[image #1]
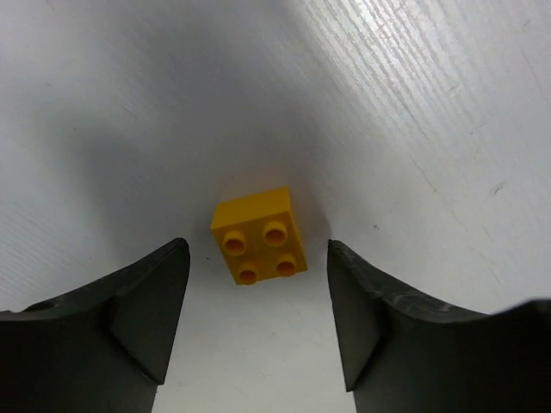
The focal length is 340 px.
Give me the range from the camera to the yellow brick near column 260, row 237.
0.131m.
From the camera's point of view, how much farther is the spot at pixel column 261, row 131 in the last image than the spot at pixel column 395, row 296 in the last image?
0.046m.
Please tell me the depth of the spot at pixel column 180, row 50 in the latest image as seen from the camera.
0.114m.
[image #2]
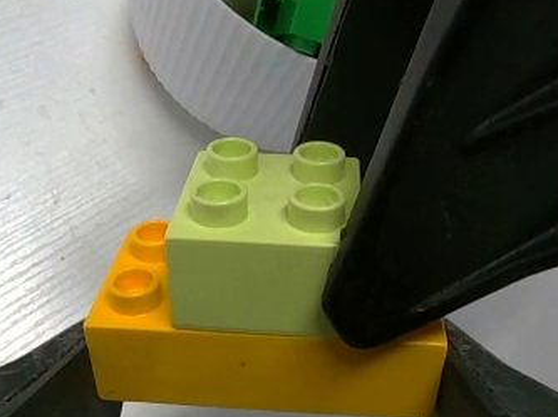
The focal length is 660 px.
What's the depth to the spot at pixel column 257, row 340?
0.112m.
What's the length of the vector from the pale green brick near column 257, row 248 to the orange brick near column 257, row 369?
0.026m.
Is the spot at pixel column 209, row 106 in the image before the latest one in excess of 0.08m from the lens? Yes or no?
Yes.
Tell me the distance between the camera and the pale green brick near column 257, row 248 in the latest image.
0.102m.
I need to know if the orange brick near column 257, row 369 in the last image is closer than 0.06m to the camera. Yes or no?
No.
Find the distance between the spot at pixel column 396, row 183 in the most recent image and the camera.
0.090m.
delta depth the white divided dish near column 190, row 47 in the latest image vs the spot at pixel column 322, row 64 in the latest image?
0.135m.
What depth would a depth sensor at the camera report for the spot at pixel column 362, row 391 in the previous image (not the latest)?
0.091m.
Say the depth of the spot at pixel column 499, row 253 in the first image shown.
0.160m.
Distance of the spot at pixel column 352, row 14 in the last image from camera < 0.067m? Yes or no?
No.
